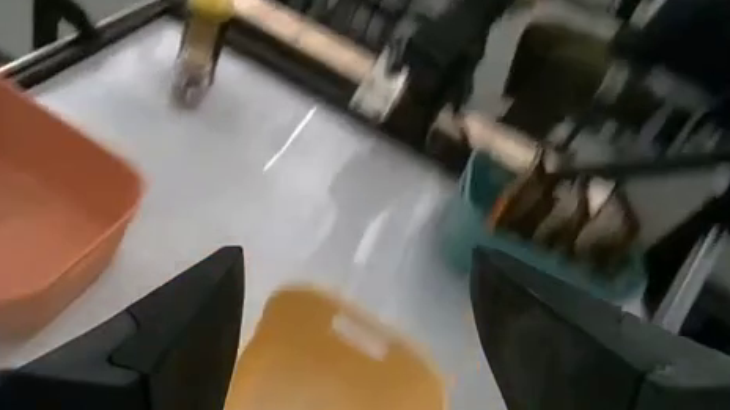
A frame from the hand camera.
Please tell me whether the spot at pixel [328, 395] or the spot at pixel [285, 181] is farther from the camera. Answer in a sentence. Answer: Comparing how far the spot at pixel [328, 395] and the spot at pixel [285, 181] are from the camera, the farther is the spot at pixel [285, 181].
Of the spot at pixel [493, 173] and the spot at pixel [47, 98], which is a longer way from the camera? Answer in a sentence. Answer: Of the spot at pixel [493, 173] and the spot at pixel [47, 98], the camera is farther from the spot at pixel [493, 173].
Is the spot at pixel [250, 80] or the spot at pixel [367, 387] the nearer one? Answer in a sentence. Answer: Between the spot at pixel [367, 387] and the spot at pixel [250, 80], the nearer to the camera turns out to be the spot at pixel [367, 387].
